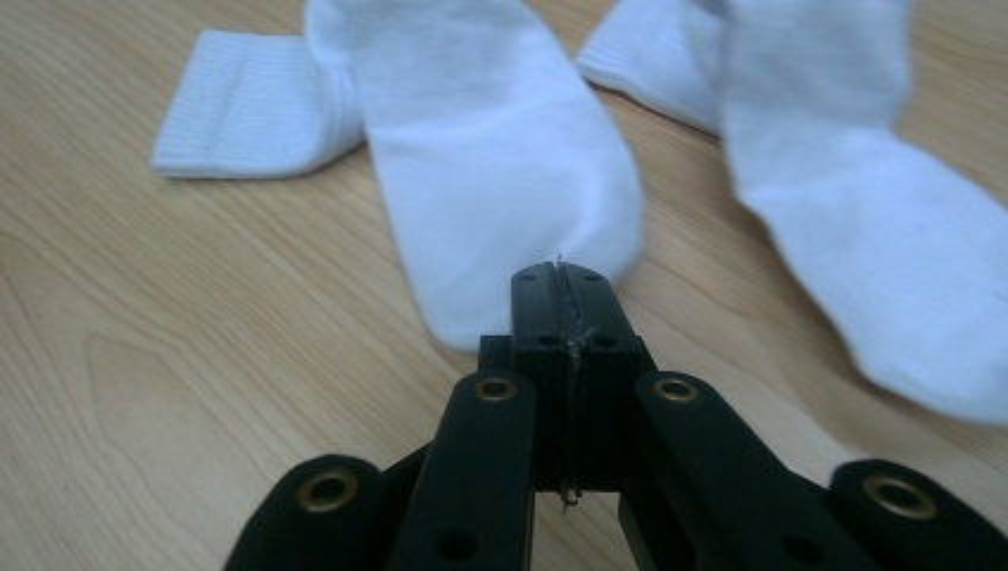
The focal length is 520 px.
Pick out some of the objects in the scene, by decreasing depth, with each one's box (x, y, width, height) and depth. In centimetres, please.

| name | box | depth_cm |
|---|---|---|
| white sock | [575, 0, 143, 133] | 19.4 |
| white sock | [152, 14, 212, 164] | 19.3 |
| white sock | [309, 0, 333, 350] | 17.2 |
| white sock | [694, 0, 314, 423] | 15.0 |

